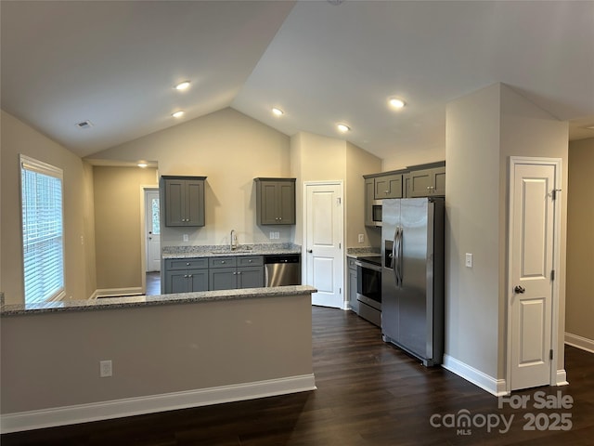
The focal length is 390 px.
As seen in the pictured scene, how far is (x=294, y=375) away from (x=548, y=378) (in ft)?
7.92

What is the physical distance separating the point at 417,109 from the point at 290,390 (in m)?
3.28

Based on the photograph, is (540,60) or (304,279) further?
(304,279)

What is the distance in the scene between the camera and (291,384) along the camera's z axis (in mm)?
3533

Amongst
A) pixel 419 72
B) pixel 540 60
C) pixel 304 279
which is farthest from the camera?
pixel 304 279

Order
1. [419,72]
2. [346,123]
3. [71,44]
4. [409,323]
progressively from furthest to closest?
[346,123]
[409,323]
[419,72]
[71,44]

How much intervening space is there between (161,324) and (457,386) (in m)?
2.74

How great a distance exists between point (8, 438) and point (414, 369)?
3.51 meters

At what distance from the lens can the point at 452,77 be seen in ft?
11.8

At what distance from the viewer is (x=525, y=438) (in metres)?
2.86

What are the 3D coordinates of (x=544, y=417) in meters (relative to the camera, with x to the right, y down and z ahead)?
(1.99, 1.56, 3.14)

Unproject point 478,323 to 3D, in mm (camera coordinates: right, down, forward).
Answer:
(1720, 955, 3697)

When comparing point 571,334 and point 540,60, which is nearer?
point 540,60

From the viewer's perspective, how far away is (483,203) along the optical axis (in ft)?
11.9

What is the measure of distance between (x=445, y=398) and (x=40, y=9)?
3988mm

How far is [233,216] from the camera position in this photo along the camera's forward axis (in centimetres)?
716

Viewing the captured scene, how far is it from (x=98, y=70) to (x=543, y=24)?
3259 millimetres

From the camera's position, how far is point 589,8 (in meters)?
2.43

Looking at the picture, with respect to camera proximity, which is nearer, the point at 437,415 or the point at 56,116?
the point at 437,415

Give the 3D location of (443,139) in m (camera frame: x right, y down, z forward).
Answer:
(1.88, -1.07, 5.02)

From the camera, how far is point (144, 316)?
125 inches

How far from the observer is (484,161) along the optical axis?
11.8 ft

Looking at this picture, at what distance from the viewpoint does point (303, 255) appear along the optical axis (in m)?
6.91
